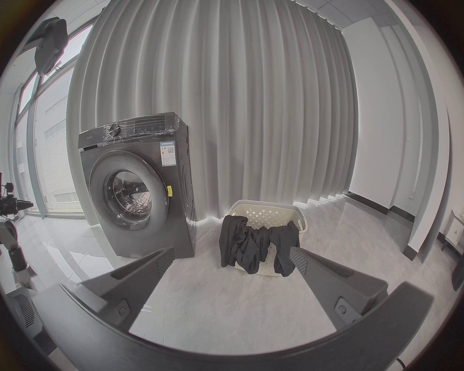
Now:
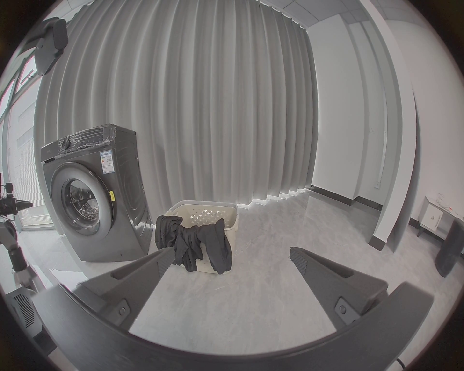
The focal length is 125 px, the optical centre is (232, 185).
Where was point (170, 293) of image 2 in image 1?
[224, 295]
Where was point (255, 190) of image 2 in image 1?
[297, 193]
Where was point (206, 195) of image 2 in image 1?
[253, 195]
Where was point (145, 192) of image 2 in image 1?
[193, 188]
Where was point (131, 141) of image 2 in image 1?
[185, 135]
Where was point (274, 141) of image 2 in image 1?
[319, 144]
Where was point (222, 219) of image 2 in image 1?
[292, 222]
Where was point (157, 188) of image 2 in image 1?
[204, 185]
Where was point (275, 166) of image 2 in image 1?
[319, 169]
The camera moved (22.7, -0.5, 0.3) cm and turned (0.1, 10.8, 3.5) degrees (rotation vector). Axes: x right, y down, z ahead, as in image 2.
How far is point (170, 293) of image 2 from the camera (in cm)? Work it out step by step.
Same point in image 1: (224, 295)
Lens distortion: too large to triangulate
Depth ≈ 48.6 cm
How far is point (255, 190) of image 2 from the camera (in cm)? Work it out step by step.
Same point in image 1: (297, 193)
Lens distortion: too large to triangulate
Depth ≈ 148.9 cm
